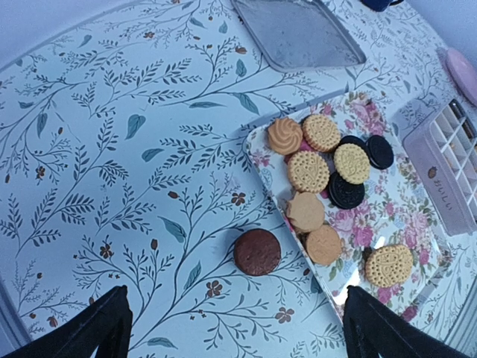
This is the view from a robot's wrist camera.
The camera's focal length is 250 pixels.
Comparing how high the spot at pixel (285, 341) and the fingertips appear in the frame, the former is lower.
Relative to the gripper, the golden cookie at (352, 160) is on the right.
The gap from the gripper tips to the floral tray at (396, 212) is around 11.0 in.
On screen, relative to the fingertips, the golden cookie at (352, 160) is higher.
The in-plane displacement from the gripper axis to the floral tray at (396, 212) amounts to 8.1 in right and 3.0 in down.
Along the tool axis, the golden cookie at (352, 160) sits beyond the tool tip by 7.2 in.
